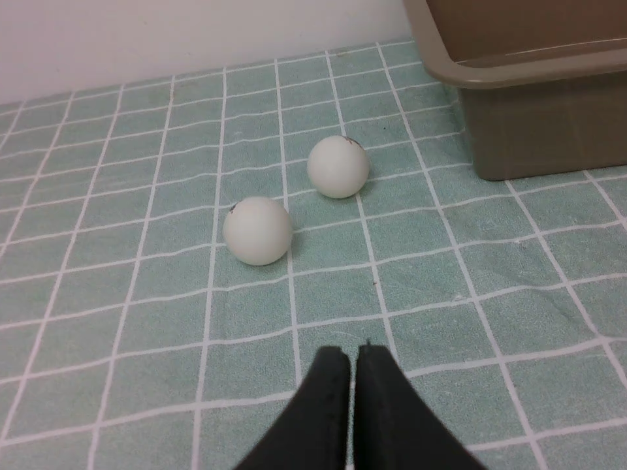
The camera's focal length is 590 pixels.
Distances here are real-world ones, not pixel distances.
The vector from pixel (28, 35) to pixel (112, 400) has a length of 38.3 centimetres.
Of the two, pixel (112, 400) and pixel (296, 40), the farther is pixel (296, 40).
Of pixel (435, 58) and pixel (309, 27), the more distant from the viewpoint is pixel (309, 27).
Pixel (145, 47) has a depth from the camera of 53.9 centimetres.
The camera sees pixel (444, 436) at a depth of 8.1 centimetres.
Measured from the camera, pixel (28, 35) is 53.1 centimetres away.
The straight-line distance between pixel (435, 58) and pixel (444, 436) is 26.6 centimetres.
